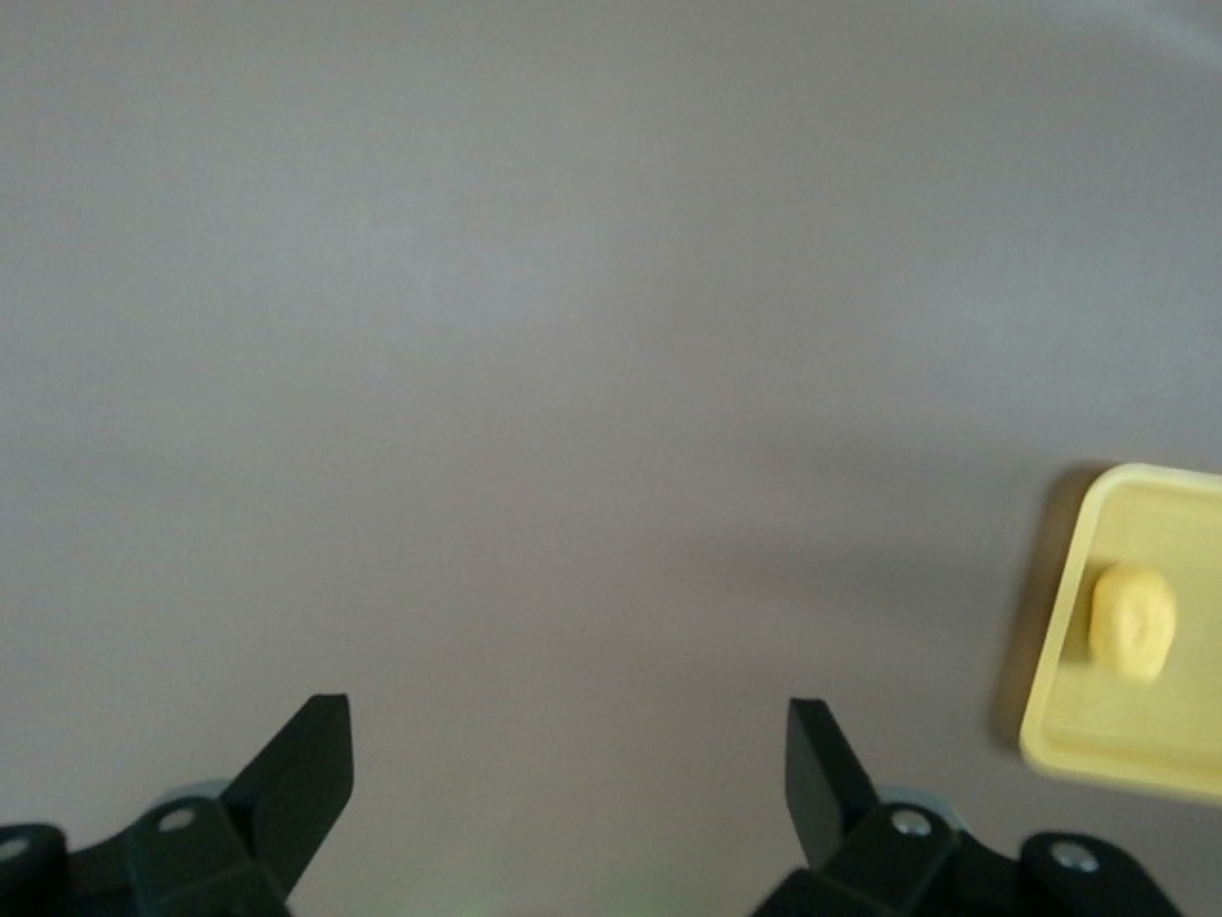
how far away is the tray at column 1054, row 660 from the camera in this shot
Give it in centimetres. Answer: 60.4 cm
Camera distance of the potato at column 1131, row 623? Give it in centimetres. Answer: 57.7 cm
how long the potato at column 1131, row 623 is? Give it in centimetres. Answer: 9.3 cm
